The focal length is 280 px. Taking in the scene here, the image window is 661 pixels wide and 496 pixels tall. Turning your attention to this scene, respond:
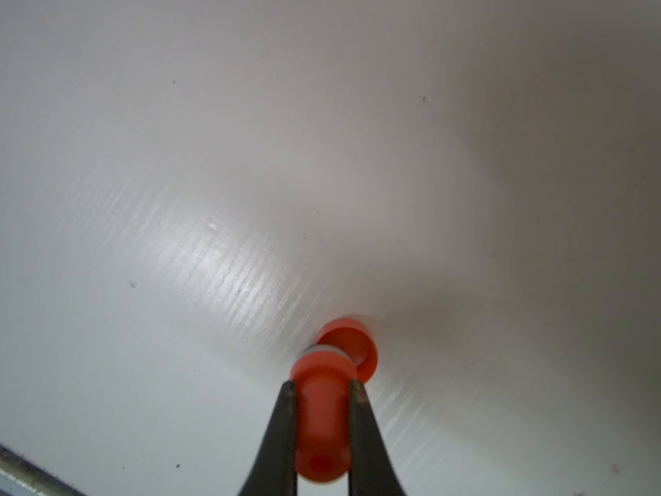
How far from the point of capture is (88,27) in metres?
0.10

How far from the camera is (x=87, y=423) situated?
0.12 m

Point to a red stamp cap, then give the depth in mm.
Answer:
[356,344], 115 mm

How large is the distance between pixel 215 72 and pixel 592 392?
7.83 inches

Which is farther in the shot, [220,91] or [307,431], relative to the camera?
[220,91]

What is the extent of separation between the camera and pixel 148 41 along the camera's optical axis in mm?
96

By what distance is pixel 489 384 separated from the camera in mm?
124

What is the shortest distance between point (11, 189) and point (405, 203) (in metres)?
0.15

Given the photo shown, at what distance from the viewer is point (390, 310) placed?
0.385ft

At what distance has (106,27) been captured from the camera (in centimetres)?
9.5

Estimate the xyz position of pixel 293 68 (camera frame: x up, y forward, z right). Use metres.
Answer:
(0.061, 0.100, -0.014)

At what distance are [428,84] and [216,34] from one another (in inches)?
3.10

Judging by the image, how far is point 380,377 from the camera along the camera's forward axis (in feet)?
0.40

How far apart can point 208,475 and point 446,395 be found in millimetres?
113

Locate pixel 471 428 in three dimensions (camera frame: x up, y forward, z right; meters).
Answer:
(-0.076, 0.128, 0.063)

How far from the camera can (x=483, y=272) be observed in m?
0.12

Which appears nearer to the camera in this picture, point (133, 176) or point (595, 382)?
point (133, 176)

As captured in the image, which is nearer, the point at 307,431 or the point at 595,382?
the point at 307,431
